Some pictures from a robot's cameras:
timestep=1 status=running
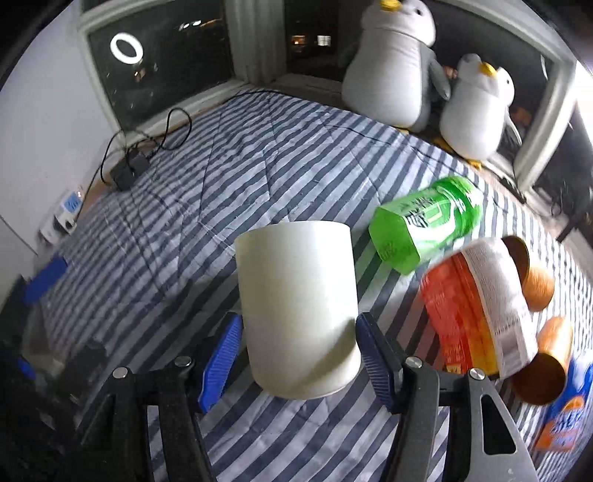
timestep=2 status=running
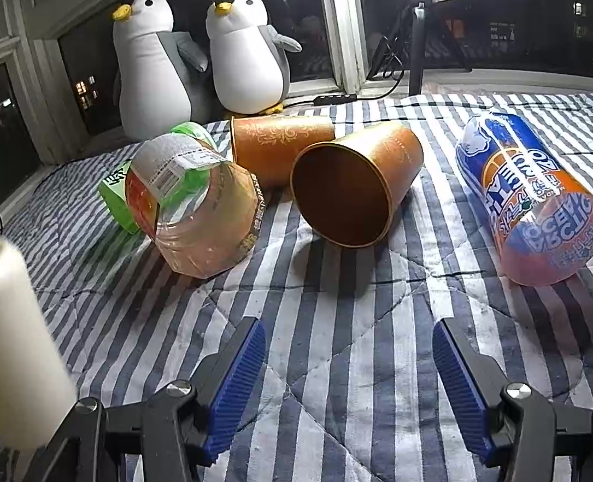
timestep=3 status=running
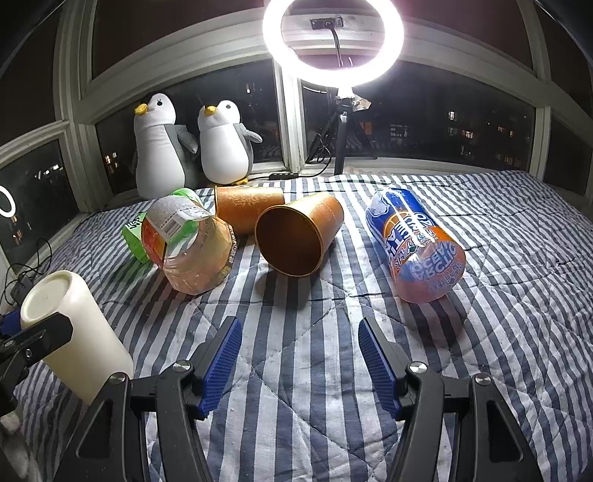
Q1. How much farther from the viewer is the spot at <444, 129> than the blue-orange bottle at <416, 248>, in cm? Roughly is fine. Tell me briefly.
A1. 36 cm, approximately.

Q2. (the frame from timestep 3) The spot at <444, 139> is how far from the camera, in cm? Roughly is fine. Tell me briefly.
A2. About 54 cm.

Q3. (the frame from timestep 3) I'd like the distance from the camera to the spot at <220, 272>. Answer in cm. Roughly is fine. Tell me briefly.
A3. 23 cm.

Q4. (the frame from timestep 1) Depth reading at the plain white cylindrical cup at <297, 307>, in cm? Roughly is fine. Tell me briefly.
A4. Estimated at 11 cm.

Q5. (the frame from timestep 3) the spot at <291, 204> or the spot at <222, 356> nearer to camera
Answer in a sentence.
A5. The spot at <222, 356> is in front.

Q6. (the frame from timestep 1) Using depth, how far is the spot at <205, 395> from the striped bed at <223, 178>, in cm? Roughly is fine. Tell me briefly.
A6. Estimated: 26 cm.

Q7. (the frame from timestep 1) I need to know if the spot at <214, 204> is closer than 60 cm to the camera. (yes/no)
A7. yes

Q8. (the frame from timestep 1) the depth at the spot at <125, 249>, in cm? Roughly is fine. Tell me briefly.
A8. Looks like 22 cm.

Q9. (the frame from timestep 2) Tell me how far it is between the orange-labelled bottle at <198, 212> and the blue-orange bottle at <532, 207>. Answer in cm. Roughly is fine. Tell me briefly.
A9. Close to 18 cm.

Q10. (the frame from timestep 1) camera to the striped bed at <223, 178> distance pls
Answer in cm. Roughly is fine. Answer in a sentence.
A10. It's 27 cm away.

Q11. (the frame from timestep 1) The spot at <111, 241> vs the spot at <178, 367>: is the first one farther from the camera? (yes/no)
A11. yes

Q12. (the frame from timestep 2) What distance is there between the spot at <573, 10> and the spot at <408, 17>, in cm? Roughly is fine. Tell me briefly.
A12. Approximately 35 cm.

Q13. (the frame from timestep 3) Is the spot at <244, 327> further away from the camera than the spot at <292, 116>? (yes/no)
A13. no

